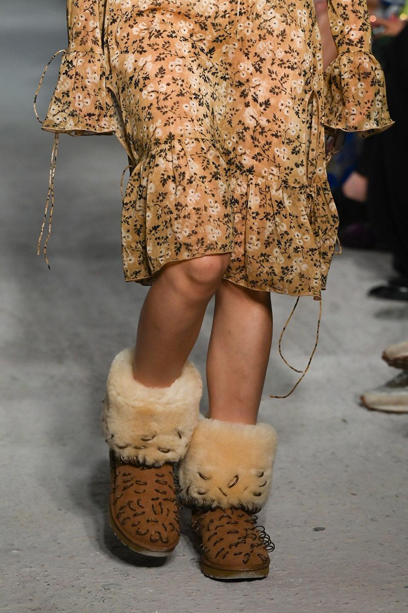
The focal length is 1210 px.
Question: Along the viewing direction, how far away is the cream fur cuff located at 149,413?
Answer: 2.01 meters

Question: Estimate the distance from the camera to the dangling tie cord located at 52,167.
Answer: 2.02 meters

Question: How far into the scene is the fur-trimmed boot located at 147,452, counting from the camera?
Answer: 2.02 meters

